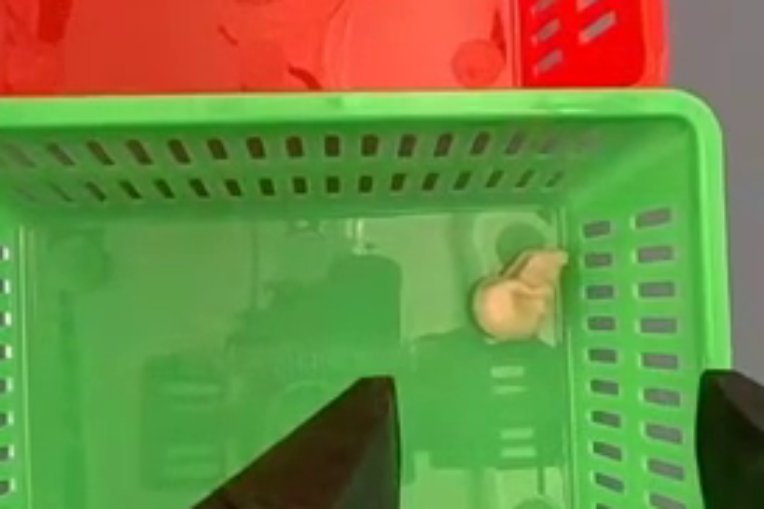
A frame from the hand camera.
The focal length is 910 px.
From the image, the width of the cream trinket at x=519, y=297 is estimated at 1.7cm.
